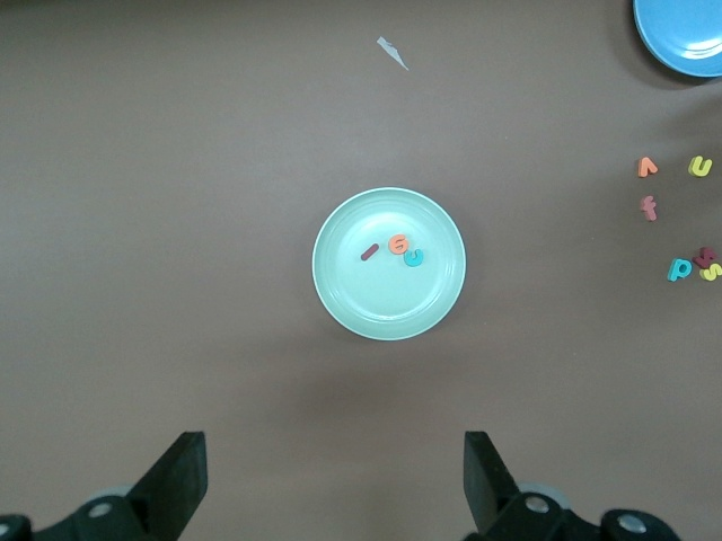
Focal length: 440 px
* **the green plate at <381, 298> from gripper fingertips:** 16.6 inches
